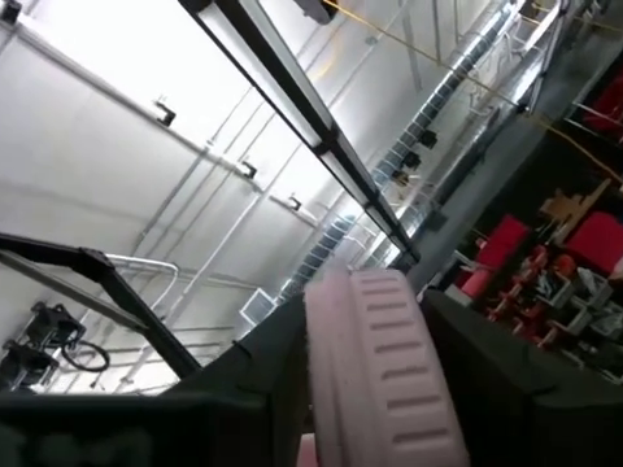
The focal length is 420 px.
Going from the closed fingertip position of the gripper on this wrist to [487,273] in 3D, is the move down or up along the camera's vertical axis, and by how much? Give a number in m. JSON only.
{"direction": "down", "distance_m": 0.185}

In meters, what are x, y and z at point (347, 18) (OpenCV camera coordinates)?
(0.245, -1.468, 2.860)

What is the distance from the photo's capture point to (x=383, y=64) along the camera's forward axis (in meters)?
3.430

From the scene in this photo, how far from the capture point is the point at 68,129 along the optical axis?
1.977 meters

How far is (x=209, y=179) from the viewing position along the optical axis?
2862mm

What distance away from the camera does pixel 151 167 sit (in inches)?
96.60

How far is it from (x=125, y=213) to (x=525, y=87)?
4.422 m

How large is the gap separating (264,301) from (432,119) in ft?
8.318

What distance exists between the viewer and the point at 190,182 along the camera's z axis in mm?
2740

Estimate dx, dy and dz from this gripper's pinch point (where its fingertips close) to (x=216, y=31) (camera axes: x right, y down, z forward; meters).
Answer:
(-0.327, -0.682, 1.280)

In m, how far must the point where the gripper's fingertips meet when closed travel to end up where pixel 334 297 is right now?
0.024

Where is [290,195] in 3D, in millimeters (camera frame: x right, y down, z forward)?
(-180, -325, 3606)

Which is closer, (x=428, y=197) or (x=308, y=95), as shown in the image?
(x=308, y=95)

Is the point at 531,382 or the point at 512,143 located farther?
the point at 512,143

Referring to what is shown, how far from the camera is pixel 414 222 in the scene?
494.4 centimetres

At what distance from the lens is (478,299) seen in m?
2.097

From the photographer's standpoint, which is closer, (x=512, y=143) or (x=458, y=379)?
(x=458, y=379)

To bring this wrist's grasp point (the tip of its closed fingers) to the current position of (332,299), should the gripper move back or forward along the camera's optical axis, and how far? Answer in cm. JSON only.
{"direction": "back", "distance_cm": 2.2}

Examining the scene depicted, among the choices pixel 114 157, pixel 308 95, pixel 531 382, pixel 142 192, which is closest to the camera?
pixel 531 382

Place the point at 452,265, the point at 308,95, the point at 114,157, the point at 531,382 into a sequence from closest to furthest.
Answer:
the point at 531,382 → the point at 308,95 → the point at 114,157 → the point at 452,265

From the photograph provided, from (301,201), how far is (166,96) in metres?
1.743

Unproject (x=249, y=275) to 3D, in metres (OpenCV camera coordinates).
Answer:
(-0.562, 0.388, 3.870)

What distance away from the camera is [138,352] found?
131.07 inches

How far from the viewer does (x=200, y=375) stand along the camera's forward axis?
6.3cm

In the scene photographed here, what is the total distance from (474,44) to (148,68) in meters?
3.407

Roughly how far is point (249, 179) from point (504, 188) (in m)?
2.989

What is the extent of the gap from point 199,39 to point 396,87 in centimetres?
209.4
